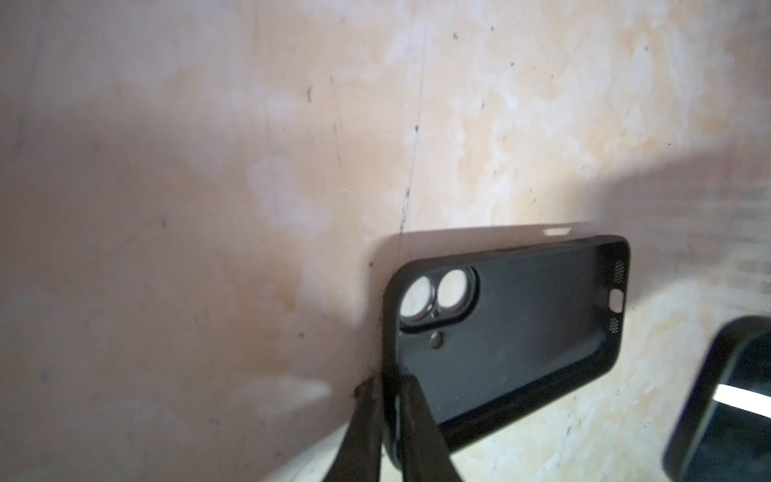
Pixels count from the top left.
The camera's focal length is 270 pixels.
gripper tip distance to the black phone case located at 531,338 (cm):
7.5
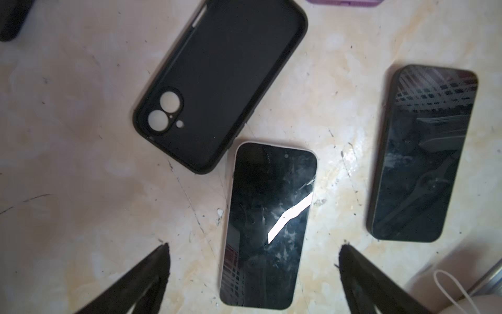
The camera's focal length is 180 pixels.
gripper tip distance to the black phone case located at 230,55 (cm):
13.9
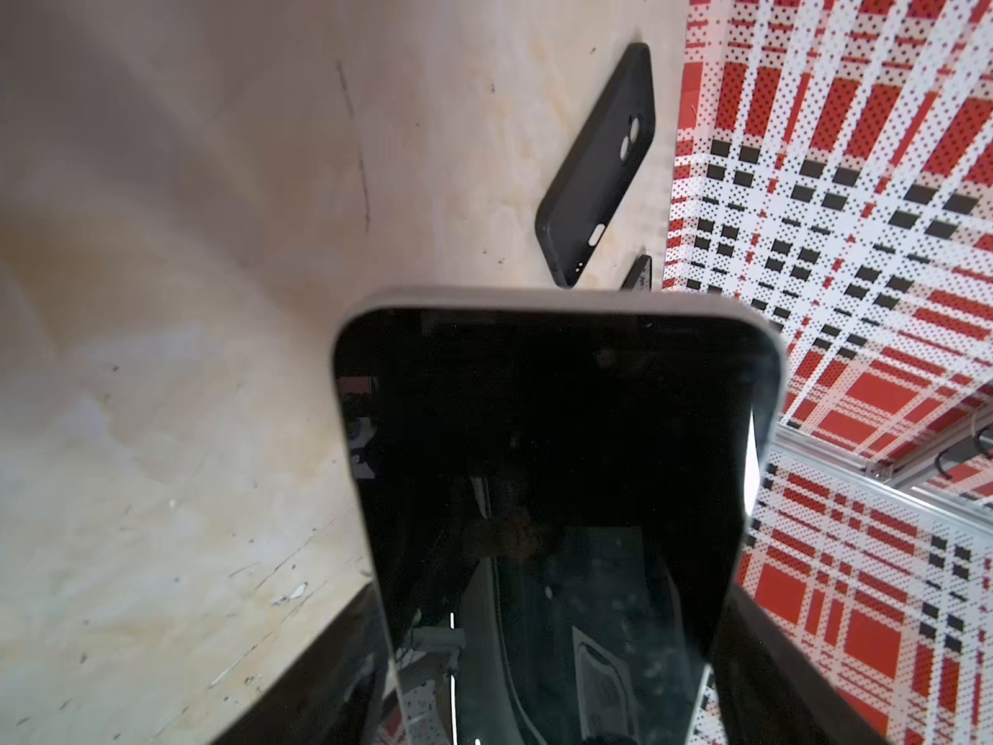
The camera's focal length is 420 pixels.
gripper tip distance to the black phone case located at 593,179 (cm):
26.6
